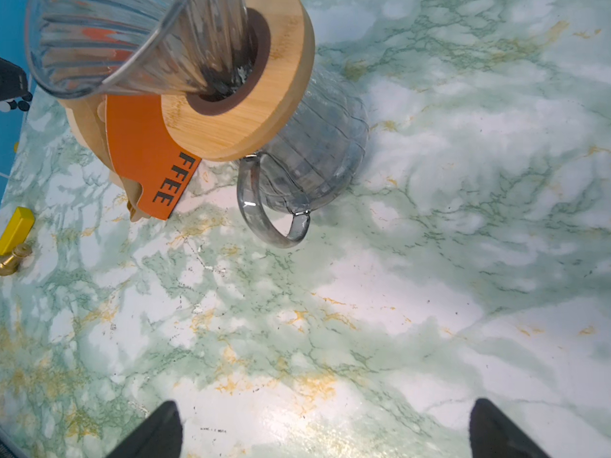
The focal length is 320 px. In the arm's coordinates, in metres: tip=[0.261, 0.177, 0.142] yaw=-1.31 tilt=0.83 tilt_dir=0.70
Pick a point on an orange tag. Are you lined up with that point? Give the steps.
Orange tag: at (150, 159)
Going straight down, the gripper lands at: (407, 364)
Error right in the image: about -0.198 m
Error up in the image: about 0.154 m
Image right, in the arm's axes = (cos(yaw), sin(yaw)) = (cos(-1.31), sin(-1.31)) = (0.258, -0.966)
Image up, in the arm's axes = (-sin(yaw), cos(yaw)) = (0.966, 0.258)
Move = error right * image right + error up * image up = -0.198 * (0.258, -0.966) + 0.154 * (0.966, 0.258) = (0.098, 0.231) m
New position = tip + move = (0.261, 0.177) + (0.098, 0.231) = (0.359, 0.408) m
Length of the move = sqrt(0.098^2 + 0.231^2) = 0.251 m
Lined up (within 0.02 m)? 0.251 >= 0.02, so no
